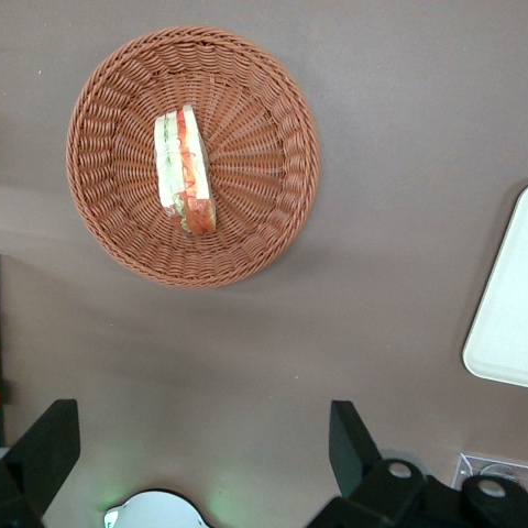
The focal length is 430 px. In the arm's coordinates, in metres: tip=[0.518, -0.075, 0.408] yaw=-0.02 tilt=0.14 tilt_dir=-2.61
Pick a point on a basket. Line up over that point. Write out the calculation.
Basket: at (254, 118)
Where the gripper would land: (264, 241)
Offset right in the picture ≈ -0.013 m
Offset up in the picture ≈ 0.144 m
Picture right, in the arm's axes = (cos(yaw), sin(yaw)) = (cos(-0.02), sin(-0.02)) = (1.000, -0.020)
Picture up, in the arm's axes = (-sin(yaw), cos(yaw)) = (0.020, 1.000)
Move = offset right × picture right + offset up × picture up = -0.013 × (1.000, -0.020) + 0.144 × (0.020, 1.000) = (-0.010, 0.144) m
New position = tip + move = (0.518, -0.075) + (-0.010, 0.144) = (0.508, 0.069) m
Distance to move = √((-0.010)² + 0.144²) = 0.144 m
Lined up to begin with (within 0.02 m)? 0.144 ≥ 0.02, so no
